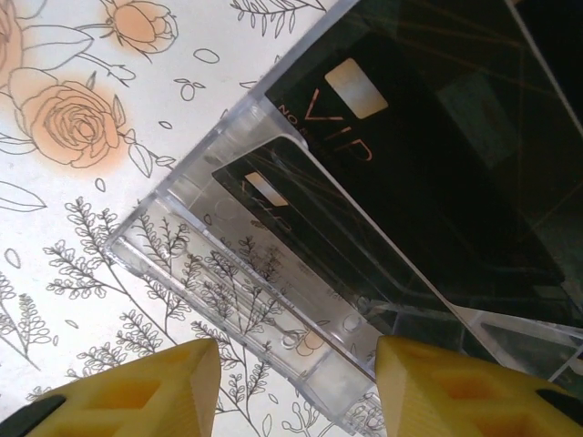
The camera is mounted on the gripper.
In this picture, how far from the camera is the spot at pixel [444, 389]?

Approximately 71 mm

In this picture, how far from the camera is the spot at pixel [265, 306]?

Approximately 144 mm

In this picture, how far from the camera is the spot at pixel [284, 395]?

Approximately 154 mm

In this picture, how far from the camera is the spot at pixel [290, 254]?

Approximately 143 mm

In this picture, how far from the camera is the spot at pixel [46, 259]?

Approximately 119 mm

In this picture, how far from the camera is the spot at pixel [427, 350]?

Approximately 80 mm

